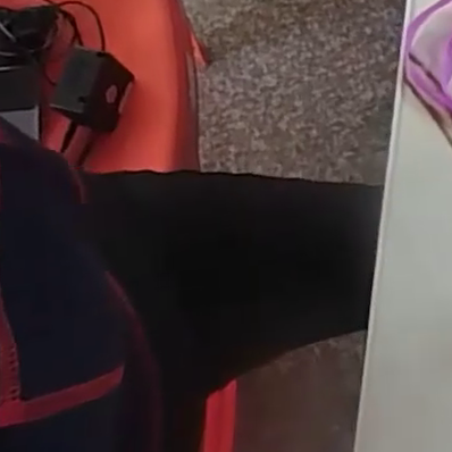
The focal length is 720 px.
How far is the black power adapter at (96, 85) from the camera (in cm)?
81.6
